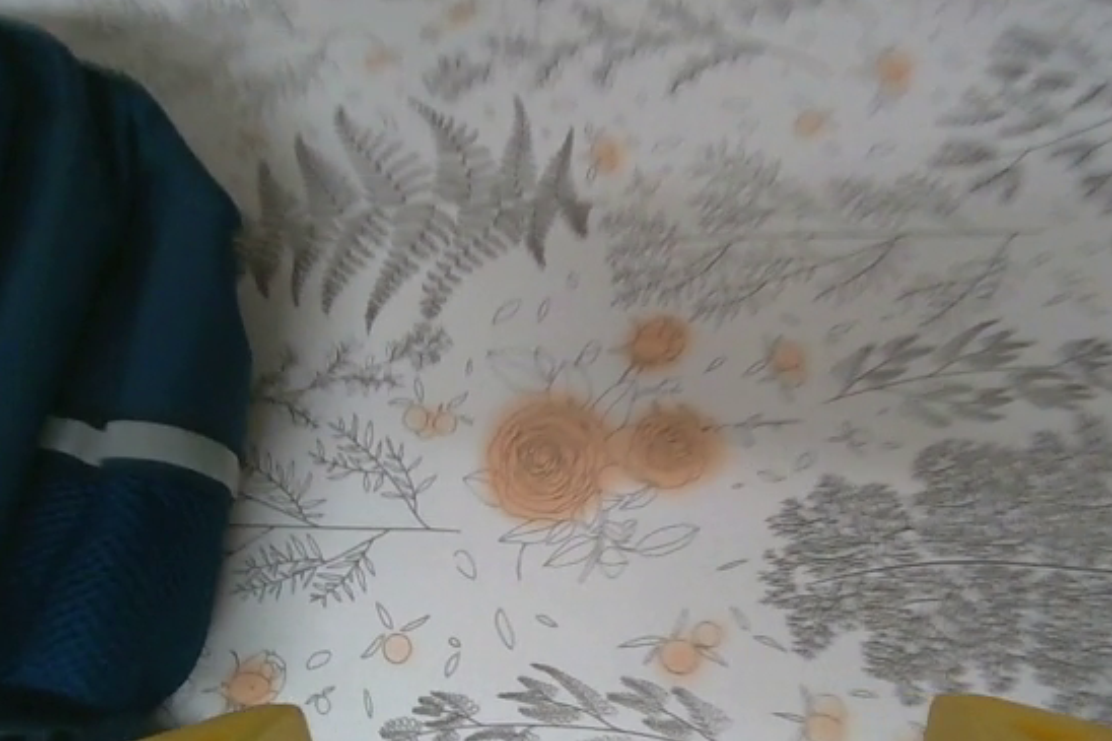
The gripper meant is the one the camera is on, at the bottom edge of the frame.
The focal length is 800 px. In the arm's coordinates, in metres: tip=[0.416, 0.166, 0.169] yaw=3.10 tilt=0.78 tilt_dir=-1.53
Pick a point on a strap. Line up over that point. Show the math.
Strap: pixel (126, 437)
Where the gripper would land: (652, 724)
Gap right in the image ≈ -0.141 m
Gap up in the image ≈ 0.076 m
Image right, in the arm's axes = (cos(yaw), sin(yaw)) = (cos(3.10), sin(3.10)) = (-0.999, 0.042)
Image up, in the arm's axes = (-sin(yaw), cos(yaw)) = (-0.042, -0.999)
Move = gap right × image right + gap up × image up = -0.141 × (-0.999, 0.042) + 0.076 × (-0.042, -0.999) = (0.138, -0.082) m
New position = tip + move = (0.416, 0.166) + (0.138, -0.082) = (0.554, 0.084) m
Length of the move = √(0.138² + (-0.082)²) = 0.161 m
Already lined up (within 0.02 m)? 0.161 ≥ 0.02, so no
